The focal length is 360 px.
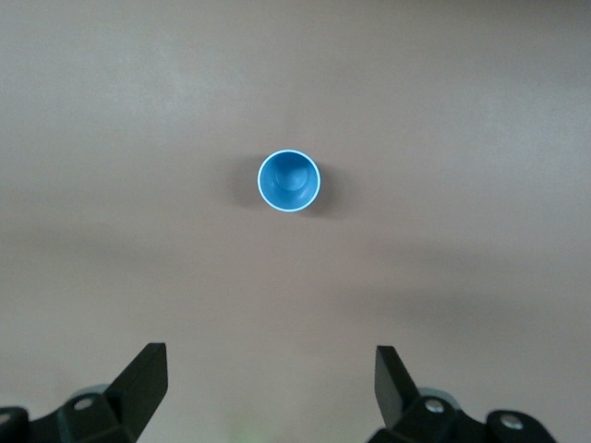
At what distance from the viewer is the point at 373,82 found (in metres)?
0.517

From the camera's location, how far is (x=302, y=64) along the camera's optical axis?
51.5 centimetres

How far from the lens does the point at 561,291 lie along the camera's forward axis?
22.49 inches

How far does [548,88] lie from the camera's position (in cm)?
50.9

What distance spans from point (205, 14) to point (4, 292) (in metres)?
0.571

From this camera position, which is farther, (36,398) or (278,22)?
(36,398)

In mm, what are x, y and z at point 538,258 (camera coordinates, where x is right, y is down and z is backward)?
(382, 57, -561)

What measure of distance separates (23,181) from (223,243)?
0.337 metres

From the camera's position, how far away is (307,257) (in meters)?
0.577

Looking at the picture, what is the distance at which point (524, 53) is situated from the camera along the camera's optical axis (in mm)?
501

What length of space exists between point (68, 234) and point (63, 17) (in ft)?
1.079

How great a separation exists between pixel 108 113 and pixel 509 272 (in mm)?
675

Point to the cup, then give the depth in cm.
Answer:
[288,181], 55.3 cm

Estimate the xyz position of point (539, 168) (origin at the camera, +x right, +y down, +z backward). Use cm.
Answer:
(36.4, -8.2, -53.2)

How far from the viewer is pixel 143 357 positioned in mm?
133

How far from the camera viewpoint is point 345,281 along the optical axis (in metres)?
0.583

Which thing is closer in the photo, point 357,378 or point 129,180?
point 129,180

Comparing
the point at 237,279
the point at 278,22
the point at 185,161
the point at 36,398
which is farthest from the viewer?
the point at 36,398
